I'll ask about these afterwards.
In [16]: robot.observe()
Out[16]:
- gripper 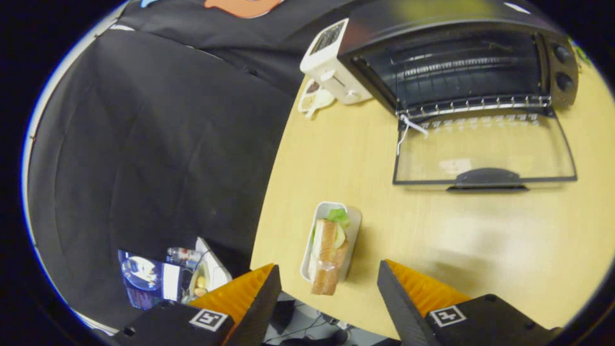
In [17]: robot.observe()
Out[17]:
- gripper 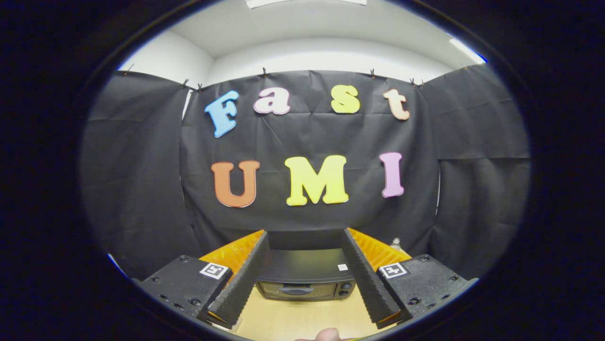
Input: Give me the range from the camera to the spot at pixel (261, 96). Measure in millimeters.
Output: About 917 millimeters.
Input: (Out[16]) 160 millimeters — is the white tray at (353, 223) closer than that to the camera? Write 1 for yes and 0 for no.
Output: 0
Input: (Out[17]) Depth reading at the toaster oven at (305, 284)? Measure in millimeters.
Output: About 362 millimeters.
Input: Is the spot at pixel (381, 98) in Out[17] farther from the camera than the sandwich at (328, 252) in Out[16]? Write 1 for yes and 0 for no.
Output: 1
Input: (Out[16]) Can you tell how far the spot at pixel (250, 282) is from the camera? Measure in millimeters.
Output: About 108 millimeters.
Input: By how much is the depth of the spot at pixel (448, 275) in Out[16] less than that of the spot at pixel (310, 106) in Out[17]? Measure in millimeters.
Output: 708 millimeters.
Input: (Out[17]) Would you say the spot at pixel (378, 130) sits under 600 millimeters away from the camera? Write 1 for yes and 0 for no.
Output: 0
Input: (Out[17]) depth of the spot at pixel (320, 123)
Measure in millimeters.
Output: About 900 millimeters.
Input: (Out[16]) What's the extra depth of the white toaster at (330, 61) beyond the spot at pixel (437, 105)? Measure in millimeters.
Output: About 47 millimeters.
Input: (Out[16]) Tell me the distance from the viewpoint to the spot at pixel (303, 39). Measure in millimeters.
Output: About 599 millimeters.
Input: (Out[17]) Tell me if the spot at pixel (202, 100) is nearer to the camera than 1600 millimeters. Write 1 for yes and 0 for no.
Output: 1
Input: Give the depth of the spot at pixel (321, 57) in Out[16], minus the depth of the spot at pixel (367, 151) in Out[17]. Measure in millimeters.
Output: -560 millimeters.
